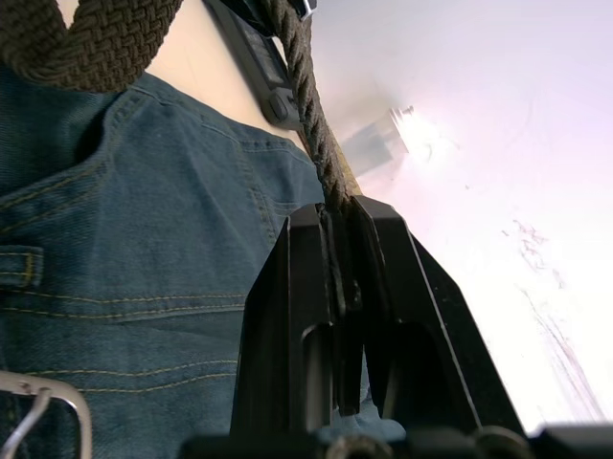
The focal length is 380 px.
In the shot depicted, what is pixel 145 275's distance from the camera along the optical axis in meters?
0.199

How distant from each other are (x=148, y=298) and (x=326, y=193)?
0.477 ft

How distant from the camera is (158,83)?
0.272 metres

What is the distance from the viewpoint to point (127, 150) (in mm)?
224

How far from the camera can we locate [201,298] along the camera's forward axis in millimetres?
233

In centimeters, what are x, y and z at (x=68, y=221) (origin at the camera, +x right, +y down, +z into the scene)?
(-10.3, -0.2, 16.2)

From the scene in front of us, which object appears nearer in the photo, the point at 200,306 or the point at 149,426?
the point at 149,426

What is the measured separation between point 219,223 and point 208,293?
6.1cm

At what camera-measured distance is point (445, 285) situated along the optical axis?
0.210 ft

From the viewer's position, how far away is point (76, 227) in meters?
0.164

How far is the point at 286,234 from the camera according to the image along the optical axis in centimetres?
7.2

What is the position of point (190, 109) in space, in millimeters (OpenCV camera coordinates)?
(-93, -93, 301)

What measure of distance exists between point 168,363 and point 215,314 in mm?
53

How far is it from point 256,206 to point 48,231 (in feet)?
0.688

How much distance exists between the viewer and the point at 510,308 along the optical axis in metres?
0.699

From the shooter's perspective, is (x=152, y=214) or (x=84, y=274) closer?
(x=84, y=274)

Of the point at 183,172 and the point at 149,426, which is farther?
the point at 183,172
